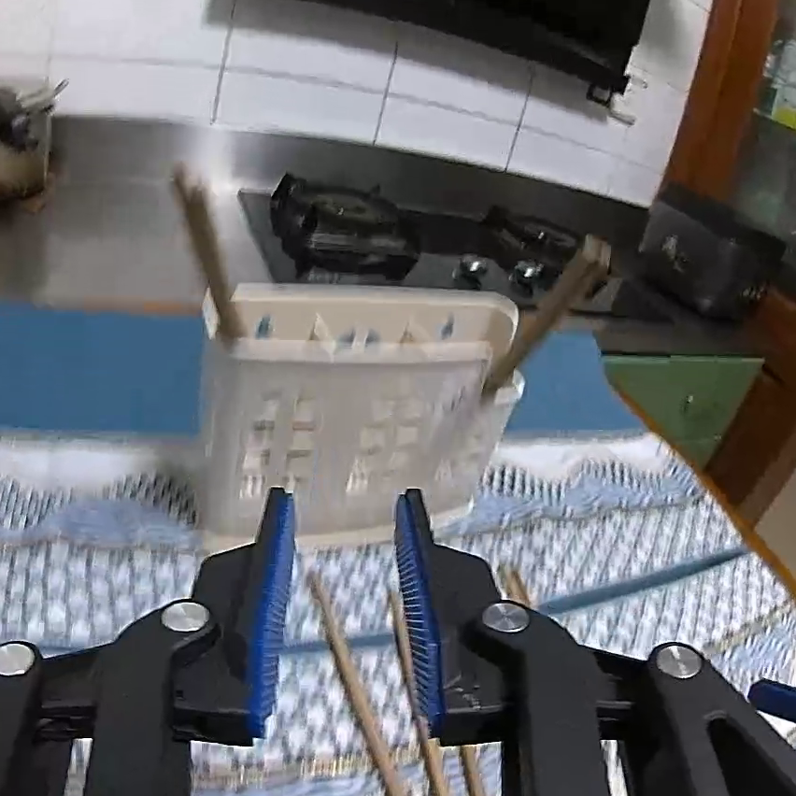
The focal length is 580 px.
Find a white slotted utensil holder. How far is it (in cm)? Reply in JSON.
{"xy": [352, 405], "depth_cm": 29.5}
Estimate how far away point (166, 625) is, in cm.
7.4
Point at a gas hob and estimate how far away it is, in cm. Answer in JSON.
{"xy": [412, 228], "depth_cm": 91.1}
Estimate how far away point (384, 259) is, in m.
0.876
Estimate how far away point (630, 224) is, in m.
1.381
